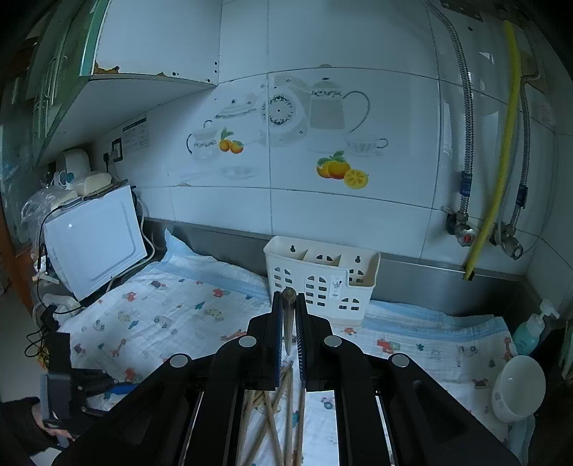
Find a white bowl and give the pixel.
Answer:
[516,391]

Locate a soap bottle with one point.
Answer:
[532,330]

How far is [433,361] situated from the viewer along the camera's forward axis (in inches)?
11.24

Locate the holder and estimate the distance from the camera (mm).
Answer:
(321, 280), 351 mm

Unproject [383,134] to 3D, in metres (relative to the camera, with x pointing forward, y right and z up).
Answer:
(0.328, 0.172, 0.192)

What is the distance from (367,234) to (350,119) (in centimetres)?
22.6

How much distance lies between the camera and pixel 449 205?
0.328 metres

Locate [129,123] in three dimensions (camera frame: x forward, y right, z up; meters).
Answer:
(0.520, -0.525, 0.403)

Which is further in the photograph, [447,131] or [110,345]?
[110,345]

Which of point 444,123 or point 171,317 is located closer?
point 444,123

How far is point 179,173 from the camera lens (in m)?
0.527

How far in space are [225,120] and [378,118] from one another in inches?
12.51

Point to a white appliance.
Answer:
(95, 242)

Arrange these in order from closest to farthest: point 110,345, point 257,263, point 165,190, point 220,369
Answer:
point 220,369, point 110,345, point 257,263, point 165,190

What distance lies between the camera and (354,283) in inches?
15.32

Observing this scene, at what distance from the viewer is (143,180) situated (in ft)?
1.961

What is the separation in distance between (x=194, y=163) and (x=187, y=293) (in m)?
0.322

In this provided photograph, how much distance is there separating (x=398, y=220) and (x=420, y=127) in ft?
0.601

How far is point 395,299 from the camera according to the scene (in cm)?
42.6

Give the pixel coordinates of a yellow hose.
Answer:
(503, 161)

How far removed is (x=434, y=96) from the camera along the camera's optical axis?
0.255 m

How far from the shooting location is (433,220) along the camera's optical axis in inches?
13.94
